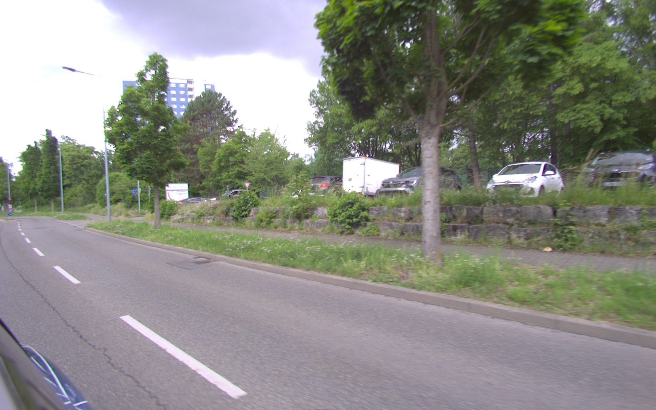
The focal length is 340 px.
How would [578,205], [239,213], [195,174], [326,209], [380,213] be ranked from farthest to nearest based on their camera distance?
[195,174], [239,213], [326,209], [380,213], [578,205]

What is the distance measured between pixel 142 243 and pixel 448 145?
25.3 meters

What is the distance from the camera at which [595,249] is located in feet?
24.3

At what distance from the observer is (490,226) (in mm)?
9189

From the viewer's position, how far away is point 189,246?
462 inches

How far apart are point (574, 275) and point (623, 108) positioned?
18097mm

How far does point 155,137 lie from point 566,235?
16472 millimetres

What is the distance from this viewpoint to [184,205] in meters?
28.0

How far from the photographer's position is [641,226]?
7.13 metres

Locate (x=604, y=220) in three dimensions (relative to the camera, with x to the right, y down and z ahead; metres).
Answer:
(6.35, 0.37, 7.69)

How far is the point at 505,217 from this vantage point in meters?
9.15

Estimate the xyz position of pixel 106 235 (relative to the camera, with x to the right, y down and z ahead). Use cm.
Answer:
(-1175, 168, 1855)

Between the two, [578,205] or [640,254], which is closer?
[640,254]

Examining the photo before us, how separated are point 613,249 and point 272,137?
4701 cm

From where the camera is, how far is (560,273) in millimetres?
5549

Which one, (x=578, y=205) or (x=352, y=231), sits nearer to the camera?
(x=578, y=205)

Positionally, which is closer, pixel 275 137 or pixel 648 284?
pixel 648 284

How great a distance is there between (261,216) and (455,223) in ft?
31.9

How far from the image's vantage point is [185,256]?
1053cm

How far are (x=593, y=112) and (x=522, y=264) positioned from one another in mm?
17681

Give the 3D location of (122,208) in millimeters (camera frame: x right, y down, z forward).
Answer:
(-26417, 572, 45014)

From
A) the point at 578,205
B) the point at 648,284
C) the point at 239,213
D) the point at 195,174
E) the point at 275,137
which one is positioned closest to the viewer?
the point at 648,284

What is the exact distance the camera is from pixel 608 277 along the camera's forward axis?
16.6ft
